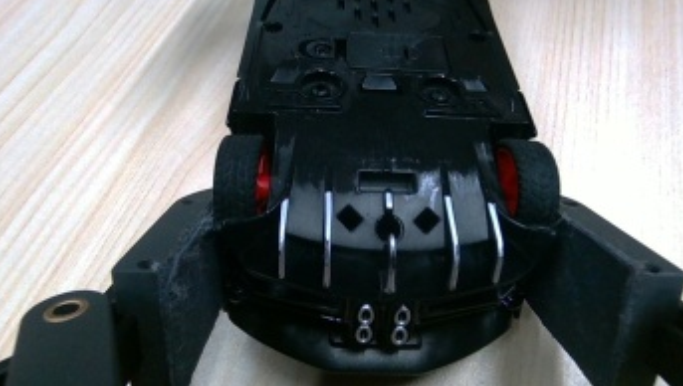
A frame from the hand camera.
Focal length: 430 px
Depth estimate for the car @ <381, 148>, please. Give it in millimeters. 75 millimeters.
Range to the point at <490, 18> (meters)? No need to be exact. 0.10 meters.
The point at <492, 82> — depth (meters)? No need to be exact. 0.09 meters.
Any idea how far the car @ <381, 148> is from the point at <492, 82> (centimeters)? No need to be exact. 3 centimeters.
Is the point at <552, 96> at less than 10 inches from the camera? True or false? True.
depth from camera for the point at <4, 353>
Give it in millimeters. 116 millimeters.
